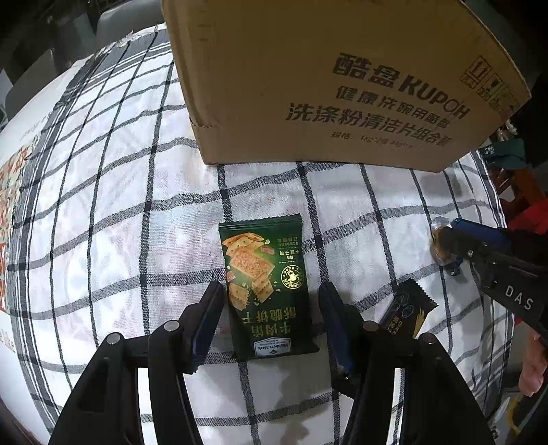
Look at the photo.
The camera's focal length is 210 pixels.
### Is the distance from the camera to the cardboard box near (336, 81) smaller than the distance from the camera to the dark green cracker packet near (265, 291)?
Yes.

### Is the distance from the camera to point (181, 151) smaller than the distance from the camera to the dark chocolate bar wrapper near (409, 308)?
No.

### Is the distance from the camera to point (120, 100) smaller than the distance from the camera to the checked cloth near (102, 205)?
No.

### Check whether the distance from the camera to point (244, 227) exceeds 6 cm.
Yes.

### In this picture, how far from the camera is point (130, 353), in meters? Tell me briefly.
Point (130, 353) is at a depth of 0.061 m.

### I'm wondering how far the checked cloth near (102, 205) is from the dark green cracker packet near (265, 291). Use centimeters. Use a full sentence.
From the dark green cracker packet near (265, 291) to the checked cloth near (102, 205) it is 14.5 cm.

